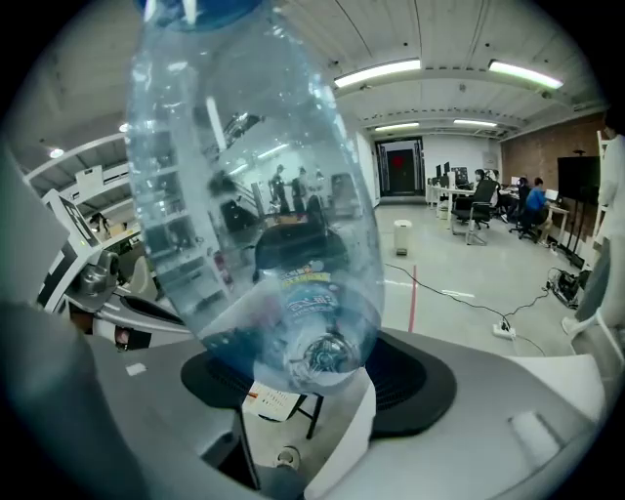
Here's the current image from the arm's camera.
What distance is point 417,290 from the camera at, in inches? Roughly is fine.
44

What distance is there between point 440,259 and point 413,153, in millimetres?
5351

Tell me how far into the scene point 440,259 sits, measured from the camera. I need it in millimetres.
1439

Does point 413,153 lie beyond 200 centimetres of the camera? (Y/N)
Y

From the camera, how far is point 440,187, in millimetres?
2438

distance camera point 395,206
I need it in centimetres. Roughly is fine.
462

